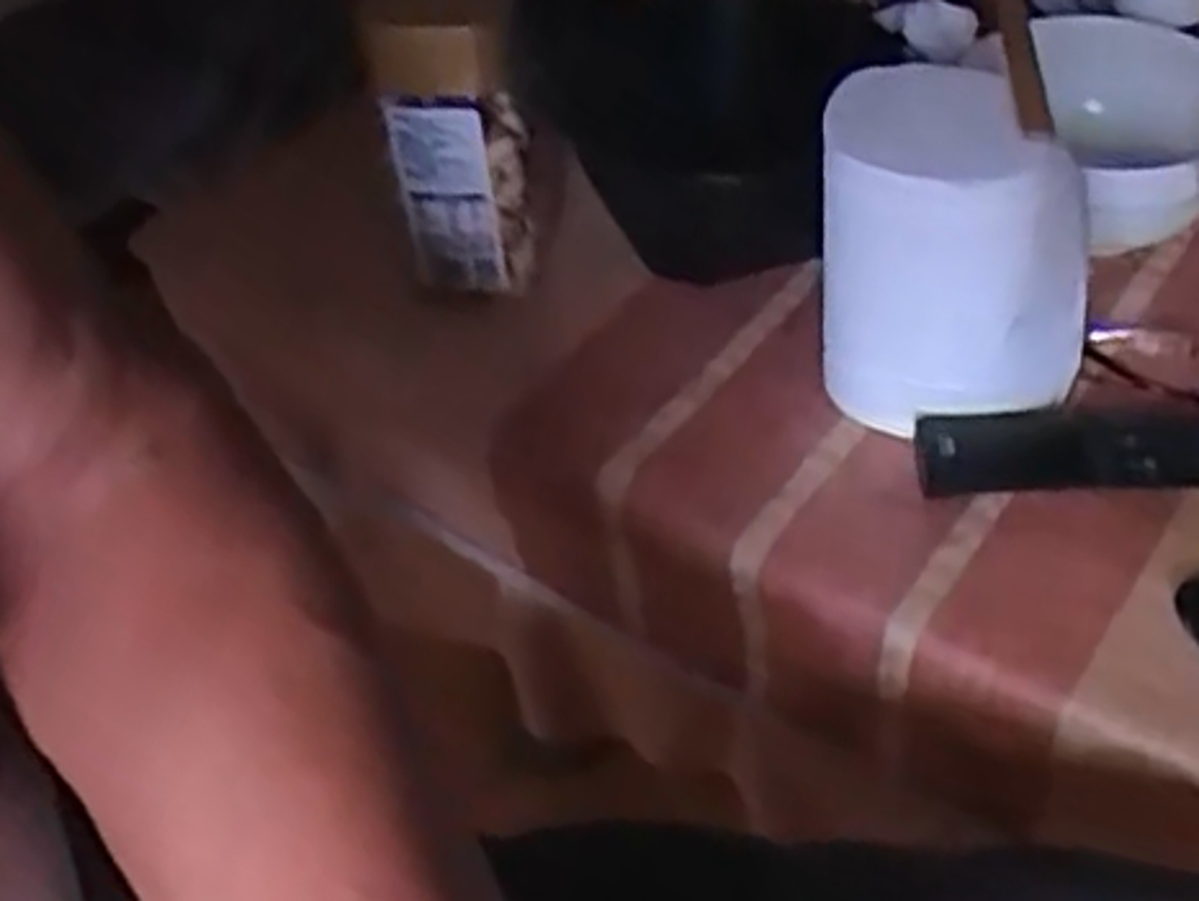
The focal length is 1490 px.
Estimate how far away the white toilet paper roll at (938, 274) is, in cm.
59.0
